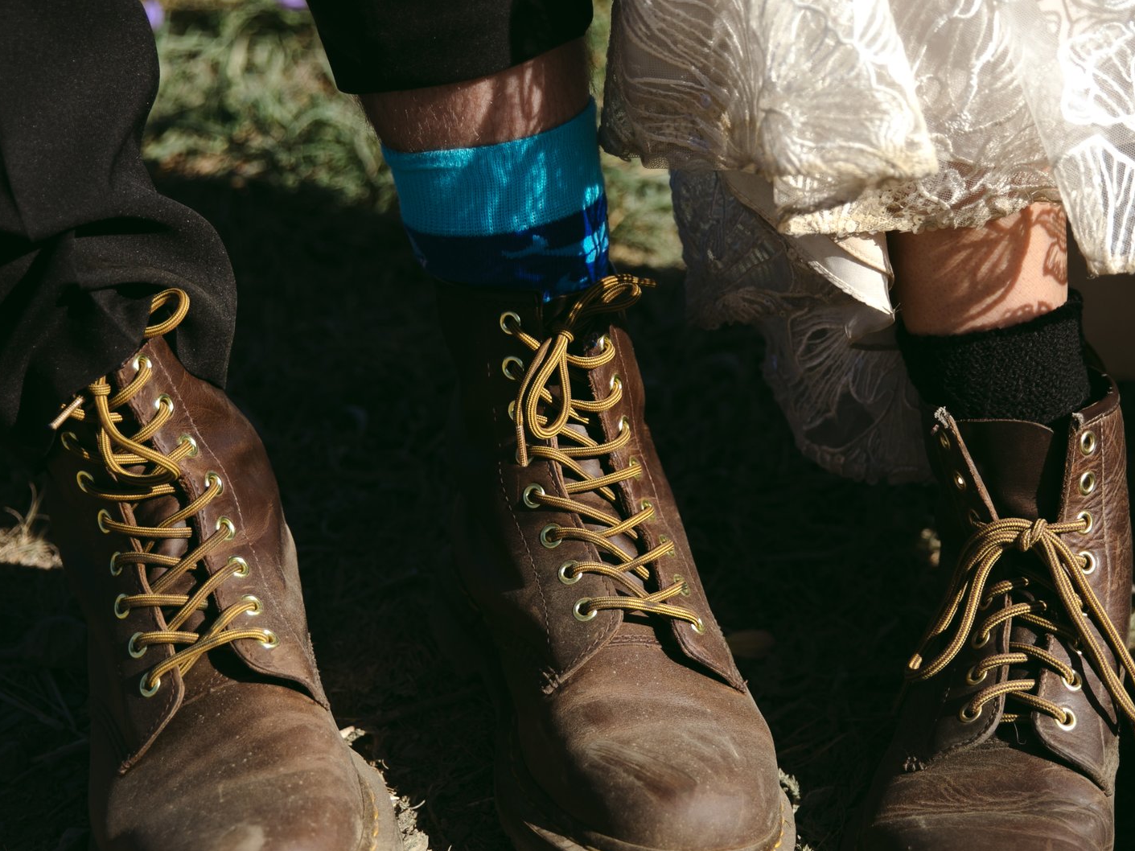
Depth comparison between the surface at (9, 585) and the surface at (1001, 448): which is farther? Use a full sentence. Between the surface at (9, 585) and the surface at (1001, 448), the one lying at greater depth is the surface at (9, 585).
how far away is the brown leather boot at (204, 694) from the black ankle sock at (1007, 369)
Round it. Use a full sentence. A string stretched from the black ankle sock at (1007, 369) to the brown leather boot at (204, 694) would measure 0.37 metres.
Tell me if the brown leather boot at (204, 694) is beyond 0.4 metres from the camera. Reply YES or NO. YES
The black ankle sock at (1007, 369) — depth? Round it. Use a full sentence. The camera sees the black ankle sock at (1007, 369) at a depth of 0.83 metres.
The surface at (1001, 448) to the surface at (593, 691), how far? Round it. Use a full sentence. The 3D distance between the surface at (1001, 448) and the surface at (593, 691) comes to 0.20 metres.
